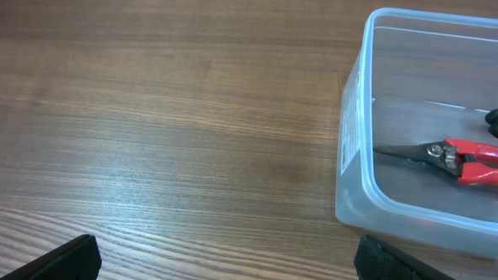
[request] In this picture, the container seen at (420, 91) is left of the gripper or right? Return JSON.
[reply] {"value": "right"}
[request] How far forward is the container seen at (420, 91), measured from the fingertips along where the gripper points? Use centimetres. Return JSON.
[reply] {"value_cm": 23}
